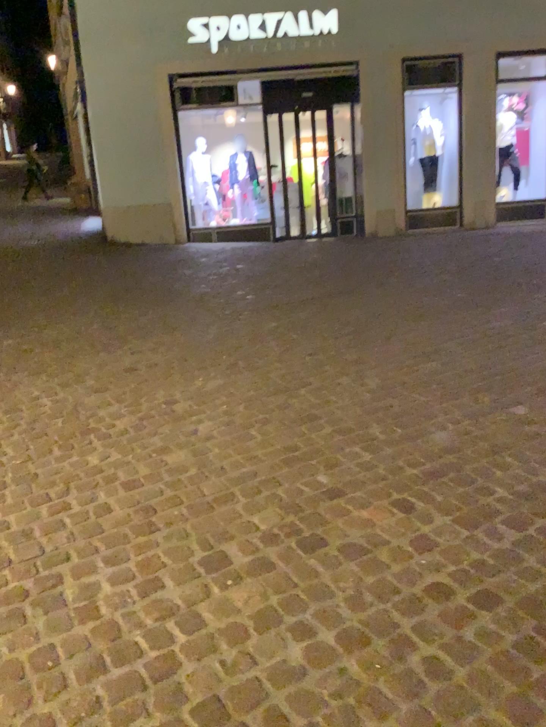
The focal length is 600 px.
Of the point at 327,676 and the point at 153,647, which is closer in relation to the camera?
the point at 327,676

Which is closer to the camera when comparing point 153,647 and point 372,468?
point 153,647

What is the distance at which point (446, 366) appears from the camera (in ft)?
12.4

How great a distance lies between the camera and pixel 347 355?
13.3 ft

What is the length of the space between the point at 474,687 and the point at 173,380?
2501 millimetres

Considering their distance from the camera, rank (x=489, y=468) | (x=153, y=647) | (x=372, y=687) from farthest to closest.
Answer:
(x=489, y=468) > (x=153, y=647) > (x=372, y=687)

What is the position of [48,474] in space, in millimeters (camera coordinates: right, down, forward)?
(-986, 525, 2658)

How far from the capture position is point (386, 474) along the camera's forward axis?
258 centimetres

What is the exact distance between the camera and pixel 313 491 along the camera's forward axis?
8.07 ft

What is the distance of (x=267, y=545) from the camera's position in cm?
213

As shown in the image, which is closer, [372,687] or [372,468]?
[372,687]

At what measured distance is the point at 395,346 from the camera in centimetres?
420

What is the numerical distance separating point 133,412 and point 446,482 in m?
1.66

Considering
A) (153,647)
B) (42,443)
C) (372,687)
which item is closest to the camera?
(372,687)

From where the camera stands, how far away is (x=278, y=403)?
330cm

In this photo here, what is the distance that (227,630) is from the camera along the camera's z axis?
175 centimetres

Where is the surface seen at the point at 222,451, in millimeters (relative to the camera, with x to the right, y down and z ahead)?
(-231, 445, 2791)

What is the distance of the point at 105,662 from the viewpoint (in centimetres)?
165

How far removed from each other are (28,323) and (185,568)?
356cm

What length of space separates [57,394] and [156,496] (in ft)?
4.57

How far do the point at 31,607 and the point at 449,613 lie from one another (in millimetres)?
1276

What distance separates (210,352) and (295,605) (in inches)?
99.2

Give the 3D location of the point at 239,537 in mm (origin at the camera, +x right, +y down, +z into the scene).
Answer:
(-119, 657, 2180)
